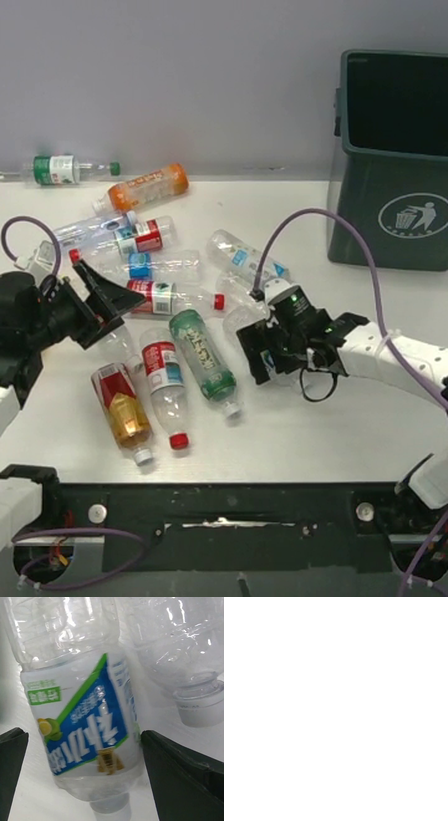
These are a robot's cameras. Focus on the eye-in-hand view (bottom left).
How far apart are the jaw tips and the blue-and-green label at [86, 714] in millimetres? A rough figure will do. Format: JSON
Answer: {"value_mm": 39}
